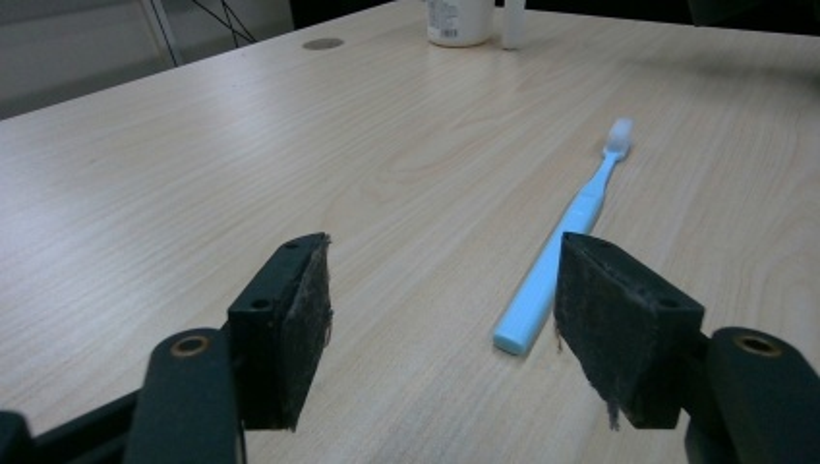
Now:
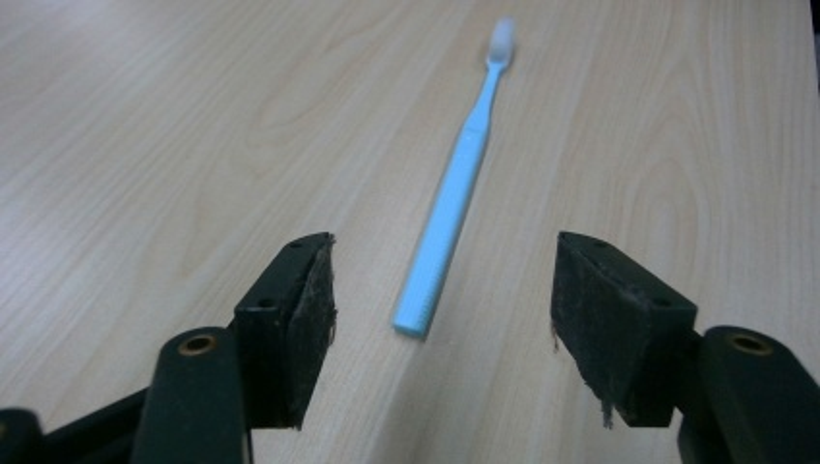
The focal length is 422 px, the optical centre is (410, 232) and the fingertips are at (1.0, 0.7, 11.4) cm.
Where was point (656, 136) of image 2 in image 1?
[787, 231]
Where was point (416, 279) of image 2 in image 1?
[522, 302]
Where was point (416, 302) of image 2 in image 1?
[517, 324]
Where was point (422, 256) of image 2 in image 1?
[530, 284]
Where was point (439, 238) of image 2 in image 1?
[549, 273]
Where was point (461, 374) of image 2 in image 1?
[562, 401]
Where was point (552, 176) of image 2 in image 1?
[668, 247]
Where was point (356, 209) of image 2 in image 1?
[468, 240]
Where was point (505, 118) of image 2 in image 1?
[620, 195]
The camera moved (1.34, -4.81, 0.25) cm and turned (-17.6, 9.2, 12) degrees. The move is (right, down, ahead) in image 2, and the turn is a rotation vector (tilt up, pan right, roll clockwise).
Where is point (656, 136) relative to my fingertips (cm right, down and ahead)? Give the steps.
In image 1: (787, 231)
Lens distortion: small
Without the rotation = (787, 231) rotated by (17.6, -9.2, -12) degrees = (681, 36)
Disparity in y = 36 − 136 = -100 px
Pixels from centre = 36 − 232 = -196 px
Depth = (focal length × move down − pixels from centre × move ahead) / disparity = (422 × (-4.81) − (-196) × 0.25) / (-100) = (-2029.82 − (-49)) / (-100) = -1980.82 / (-100) = 19.8 cm
Right of the camera ≈ 11.7 cm
Down from the camera ≈ -4.6 cm
Offset = (right, down, depth) − fingertips = (11.7, -4.6, 19.8) − (1.0, 0.7, 11.4) = (10.7, -5.3, 8.4) cm
If I closed now, would that point be between the fingertips? no
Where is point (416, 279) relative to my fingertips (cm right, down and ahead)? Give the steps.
In image 1: (522, 302)
Lens distortion: small
Without the rotation = (522, 302) rotated by (17.6, -9.2, -12) degrees = (450, 155)
Disparity in y = 155 − 279 = -124 px
Pixels from centre = 155 − 232 = -77 px
Depth = (focal length × move down − pixels from centre × move ahead) / disparity = (422 × (-4.81) − (-77) × 0.25) / (-124) = (-2029.82 − (-19.25)) / (-124) = -2010.57 / (-124) = 16.2 cm
Right of the camera = (x − centre x) × depth / focal length = (416 − 410) × 16.2 / 422 = 0.2 cm
Down from the camera = (y − centre y) × depth / focal length = (279 − 232) × 16.2 / 422 = 1.8 cm
Offset = (right, down, depth) − fingertips = (0.2, 1.8, 16.2) − (1.0, 0.7, 11.4) = (-0.8, 1.1, 4.8) cm
If I closed now, would that point be between the fingertips? no
